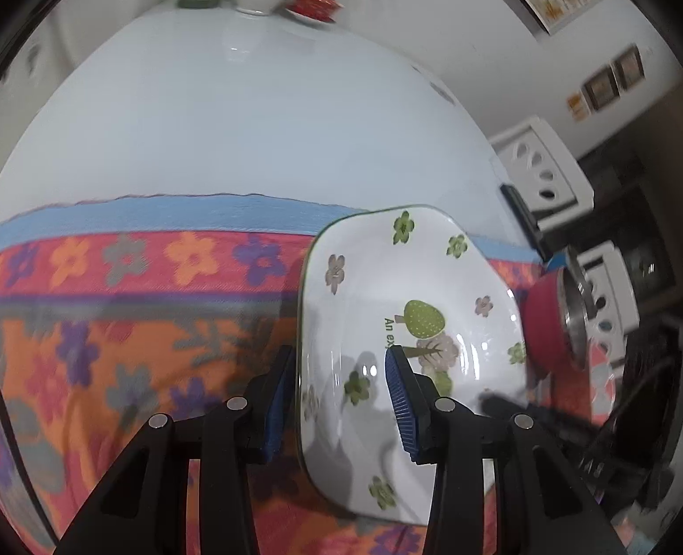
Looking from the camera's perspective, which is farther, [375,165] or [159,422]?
[375,165]

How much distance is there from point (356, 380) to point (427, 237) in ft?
0.32

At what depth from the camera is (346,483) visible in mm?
91

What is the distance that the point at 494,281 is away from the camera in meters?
0.17

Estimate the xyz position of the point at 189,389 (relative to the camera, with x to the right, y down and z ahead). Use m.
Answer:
(-0.066, 0.048, 0.096)

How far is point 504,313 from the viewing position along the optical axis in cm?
16.7

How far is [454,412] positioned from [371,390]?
0.215ft

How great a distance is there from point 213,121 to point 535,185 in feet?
2.71

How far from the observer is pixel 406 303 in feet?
0.53

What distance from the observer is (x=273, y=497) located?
0.09m

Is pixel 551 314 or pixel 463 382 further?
pixel 551 314

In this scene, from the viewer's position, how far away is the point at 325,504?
0.326 ft

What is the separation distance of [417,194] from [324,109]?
12.7 centimetres

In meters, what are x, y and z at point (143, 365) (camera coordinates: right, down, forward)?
(-0.086, 0.038, 0.090)

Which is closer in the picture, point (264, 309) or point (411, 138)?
point (264, 309)

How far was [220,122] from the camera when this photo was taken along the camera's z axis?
6.57 inches

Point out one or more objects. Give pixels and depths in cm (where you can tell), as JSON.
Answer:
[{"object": "orange floral cloth", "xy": [121, 342], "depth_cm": 8.8}, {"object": "pink plate", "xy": [604, 386]}, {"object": "white square plate", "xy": [412, 307], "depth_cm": 16.1}, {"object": "white table", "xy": [236, 121], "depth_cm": 17.4}]

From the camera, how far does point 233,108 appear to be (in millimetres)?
179
